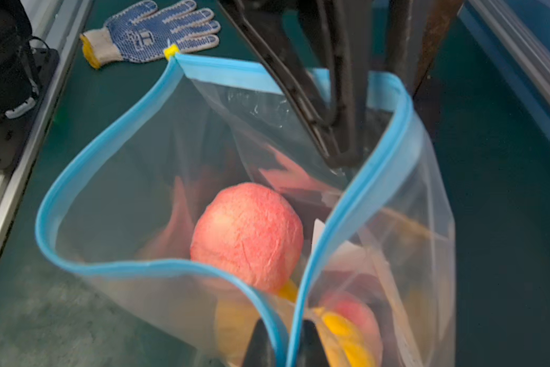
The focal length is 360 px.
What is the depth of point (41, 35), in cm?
56.3
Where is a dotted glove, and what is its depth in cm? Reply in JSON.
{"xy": [134, 36], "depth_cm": 59.7}
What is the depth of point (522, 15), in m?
0.627
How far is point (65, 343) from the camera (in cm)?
32.0
